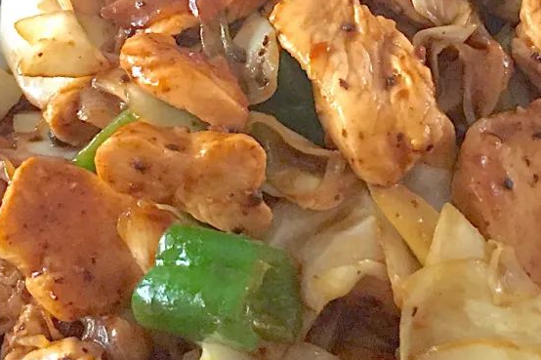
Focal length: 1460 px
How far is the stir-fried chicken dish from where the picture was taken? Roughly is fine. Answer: 32 centimetres
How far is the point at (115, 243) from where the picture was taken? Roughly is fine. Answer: 31 centimetres
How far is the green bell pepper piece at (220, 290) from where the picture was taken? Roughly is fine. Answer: 29 centimetres
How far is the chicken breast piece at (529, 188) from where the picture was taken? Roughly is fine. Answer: 31 centimetres
